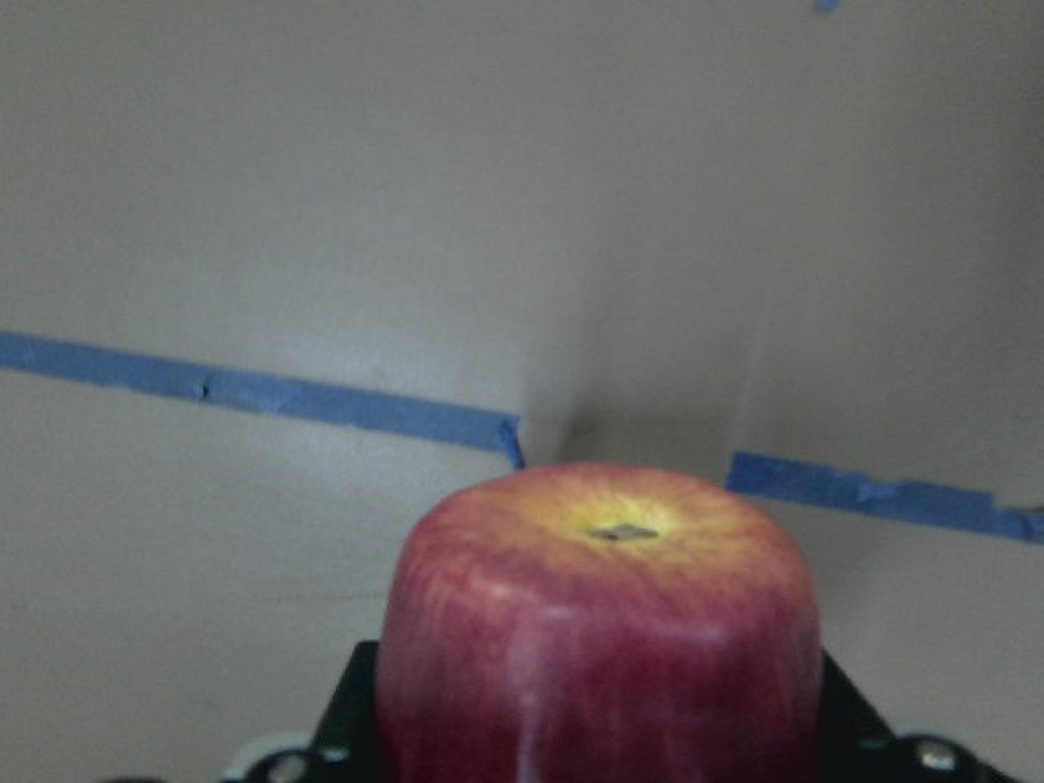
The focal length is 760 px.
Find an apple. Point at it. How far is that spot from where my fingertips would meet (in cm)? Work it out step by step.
Where the fingertips would meet: at (581, 664), depth ≈ 16.0 cm
Apple: at (599, 623), depth ≈ 13.3 cm
Forward = object depth − fingertip depth = 13.3 − 16.0 = -2.7 cm
Right of the fingertips ≈ 0.1 cm
Down from the fingertips ≈ -1.7 cm
Total distance = √(forward² + right² + down²) = √((-2.7)² + 0.1² + (-1.7)²) = 3.2 cm
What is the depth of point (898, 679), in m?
0.183
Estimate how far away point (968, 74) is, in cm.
15.4
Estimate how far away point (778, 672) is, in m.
0.140
